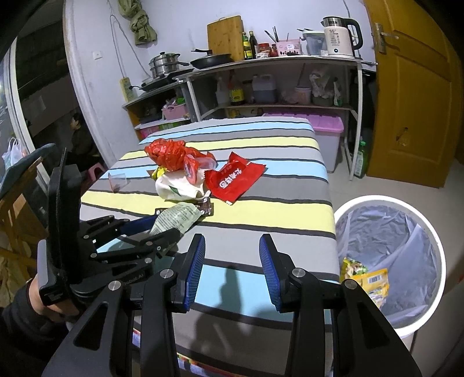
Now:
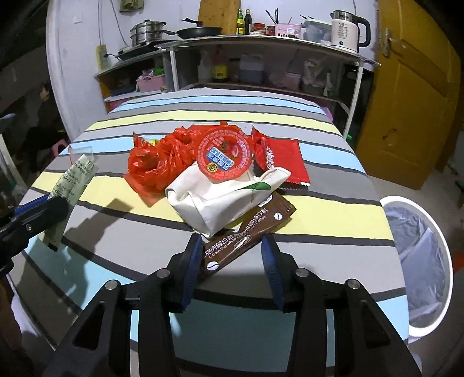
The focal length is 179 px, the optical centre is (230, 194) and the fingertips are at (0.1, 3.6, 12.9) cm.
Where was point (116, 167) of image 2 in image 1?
[142, 187]
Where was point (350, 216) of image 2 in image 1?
[289, 212]
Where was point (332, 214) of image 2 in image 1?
[271, 211]
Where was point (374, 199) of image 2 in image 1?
[320, 199]
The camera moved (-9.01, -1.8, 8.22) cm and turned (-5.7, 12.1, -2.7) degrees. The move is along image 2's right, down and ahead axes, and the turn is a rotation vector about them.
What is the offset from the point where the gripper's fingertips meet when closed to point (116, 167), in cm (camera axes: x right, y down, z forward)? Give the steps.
Match in image 1: (142, 187)
Lens distortion: too large to triangulate
Depth: about 20.2 cm
Right of the camera: about -15.3 cm
Down from the camera: about -3.6 cm
From the fingertips = (right, down, depth) - fingertips = (-15.3, -3.6, 20.2) - (0.1, 3.6, 12.9) = (-15.4, -7.2, 7.3) cm
Would the fingertips close on that exact spot? no
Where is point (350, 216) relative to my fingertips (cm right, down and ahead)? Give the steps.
Match in image 1: (289, 212)
Lens distortion: too large to triangulate
Depth: about 14.2 cm
Right of the camera: about 11.4 cm
Down from the camera: about 2.0 cm
From the fingertips = (right, down, depth) - fingertips = (11.4, 2.0, 14.2) - (0.1, 3.6, 12.9) = (11.3, -1.6, 1.3) cm
Would the fingertips close on that exact spot? no
